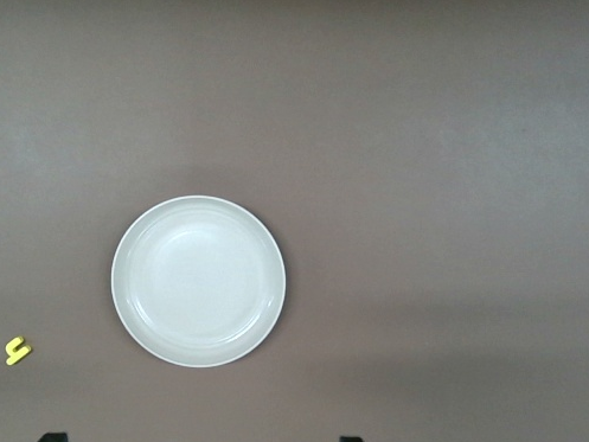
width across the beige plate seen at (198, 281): 20.0 centimeters
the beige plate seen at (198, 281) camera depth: 54.2 centimeters
